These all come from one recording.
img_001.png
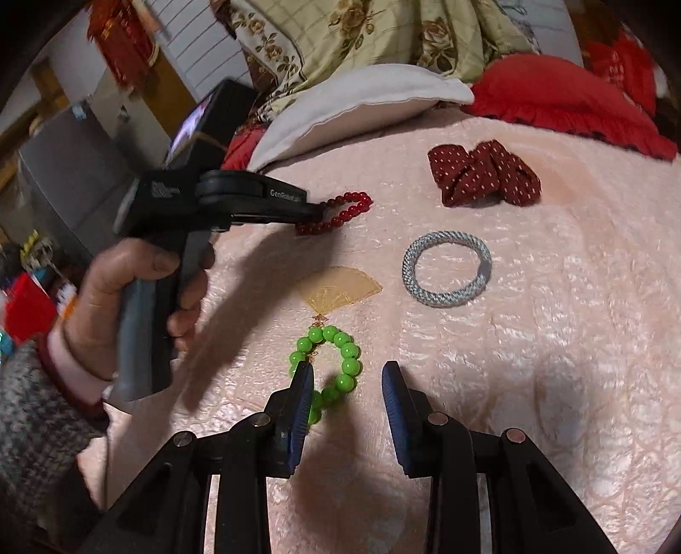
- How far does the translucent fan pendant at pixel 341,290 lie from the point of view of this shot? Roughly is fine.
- Around 18 cm
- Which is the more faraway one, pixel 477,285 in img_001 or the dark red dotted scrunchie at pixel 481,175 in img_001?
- The dark red dotted scrunchie at pixel 481,175 in img_001
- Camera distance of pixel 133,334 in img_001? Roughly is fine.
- Around 11 cm
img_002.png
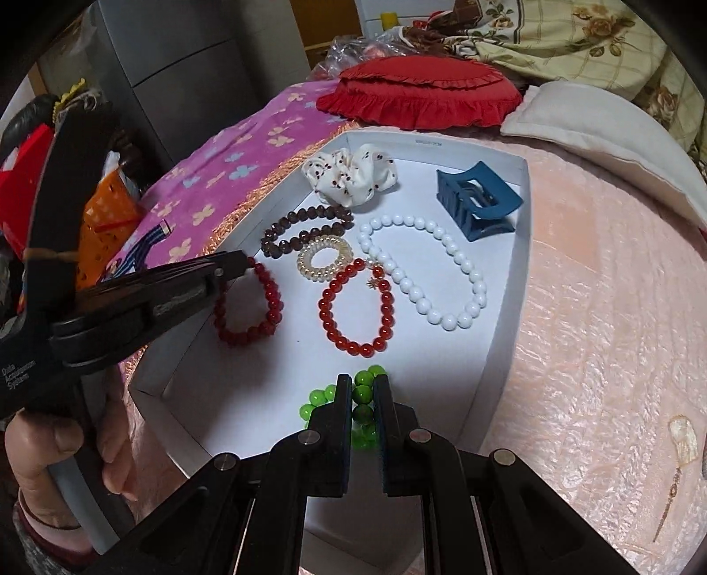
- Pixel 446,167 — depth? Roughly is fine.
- Around 24 cm
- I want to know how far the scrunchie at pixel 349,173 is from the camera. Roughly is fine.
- Around 20 cm
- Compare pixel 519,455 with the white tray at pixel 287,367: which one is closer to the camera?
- Pixel 519,455
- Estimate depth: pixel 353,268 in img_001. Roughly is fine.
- Around 19 cm
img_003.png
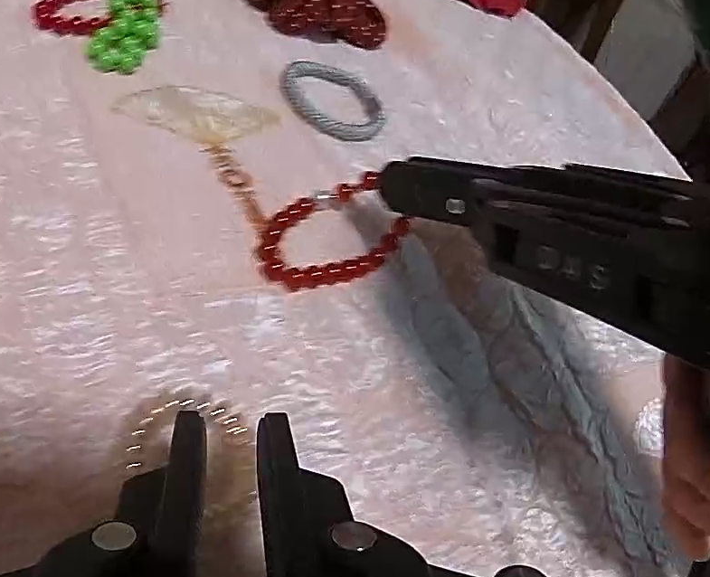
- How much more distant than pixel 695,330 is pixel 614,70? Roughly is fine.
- Around 134 cm
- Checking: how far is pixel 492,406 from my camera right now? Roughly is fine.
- Around 21 cm
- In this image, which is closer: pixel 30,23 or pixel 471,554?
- Pixel 471,554
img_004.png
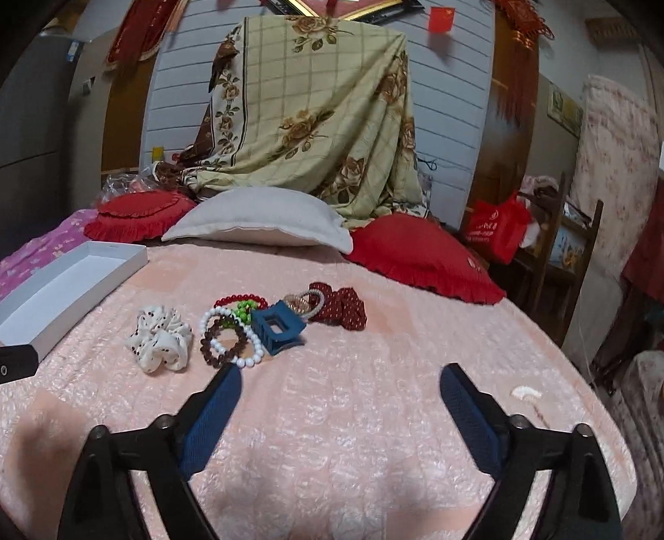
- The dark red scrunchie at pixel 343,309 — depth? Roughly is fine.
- Around 36 cm
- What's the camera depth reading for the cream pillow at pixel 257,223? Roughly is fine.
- Around 52 cm
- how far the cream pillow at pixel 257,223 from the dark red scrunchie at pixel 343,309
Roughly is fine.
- Around 28 cm
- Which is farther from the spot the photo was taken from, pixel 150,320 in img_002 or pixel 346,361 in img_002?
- Pixel 346,361 in img_002
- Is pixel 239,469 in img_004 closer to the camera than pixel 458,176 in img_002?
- Yes
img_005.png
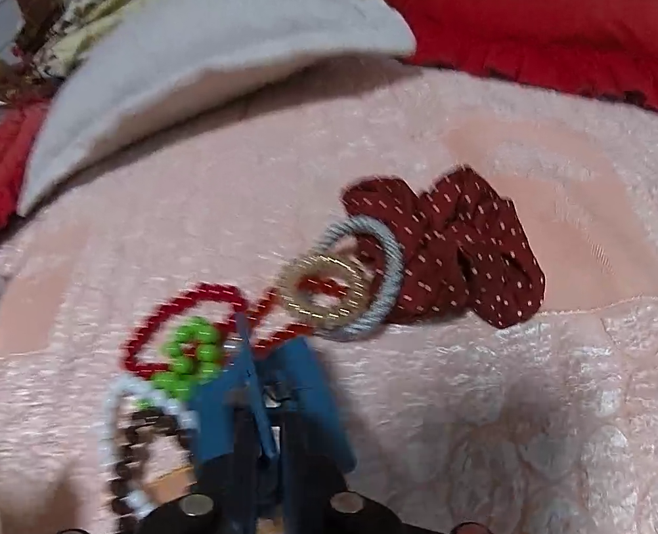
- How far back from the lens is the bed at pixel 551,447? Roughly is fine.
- Around 13 cm
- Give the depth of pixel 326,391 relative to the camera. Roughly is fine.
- Around 14 cm
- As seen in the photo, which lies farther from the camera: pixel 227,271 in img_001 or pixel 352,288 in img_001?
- Pixel 227,271 in img_001
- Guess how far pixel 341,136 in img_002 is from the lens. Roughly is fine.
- Around 26 cm
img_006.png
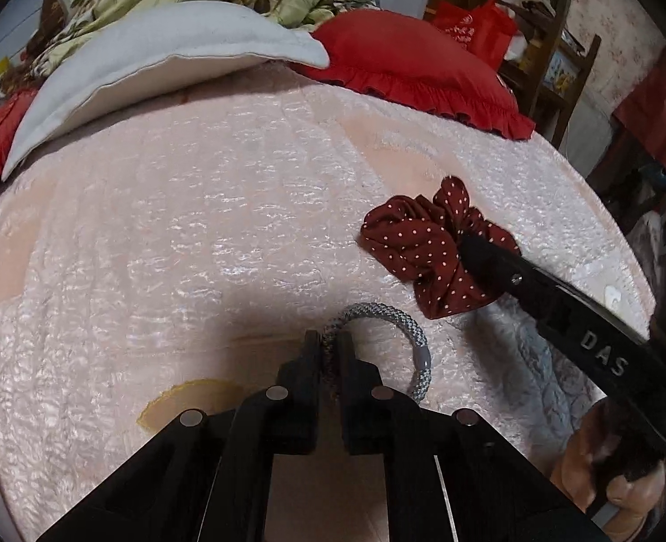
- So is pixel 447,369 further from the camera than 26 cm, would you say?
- No
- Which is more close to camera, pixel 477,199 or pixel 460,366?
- Pixel 460,366
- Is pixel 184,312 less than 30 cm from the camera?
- Yes
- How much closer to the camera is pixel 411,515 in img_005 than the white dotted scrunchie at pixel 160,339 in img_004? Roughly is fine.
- 9 cm
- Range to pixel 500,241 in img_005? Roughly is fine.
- Around 16 cm
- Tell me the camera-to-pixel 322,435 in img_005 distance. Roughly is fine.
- Around 13 cm
